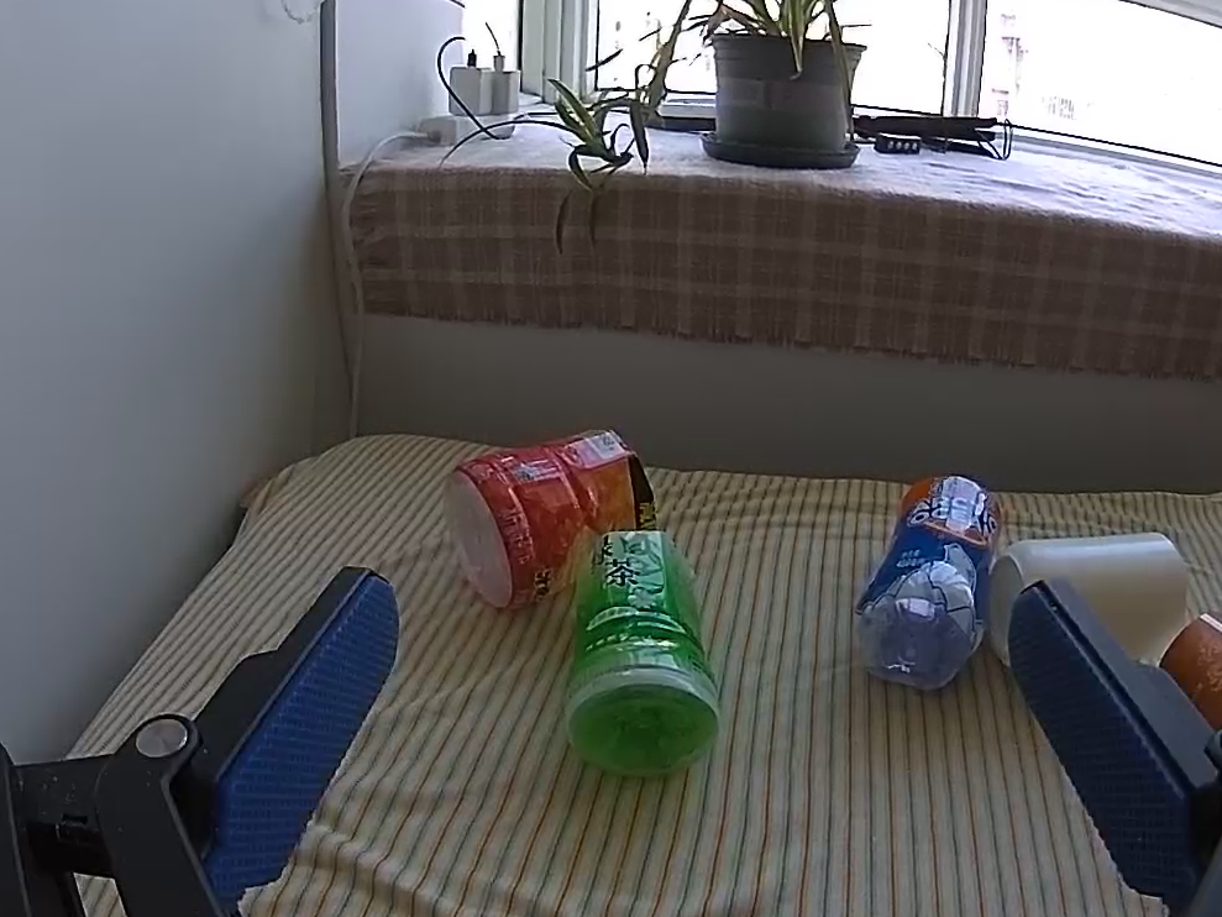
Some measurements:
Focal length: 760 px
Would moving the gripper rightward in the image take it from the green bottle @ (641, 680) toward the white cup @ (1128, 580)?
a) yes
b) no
a

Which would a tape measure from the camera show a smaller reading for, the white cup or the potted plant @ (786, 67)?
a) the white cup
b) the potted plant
a

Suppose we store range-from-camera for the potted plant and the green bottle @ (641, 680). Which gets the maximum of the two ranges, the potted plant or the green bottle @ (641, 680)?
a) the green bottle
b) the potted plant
b

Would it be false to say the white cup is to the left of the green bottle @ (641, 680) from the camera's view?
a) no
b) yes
b

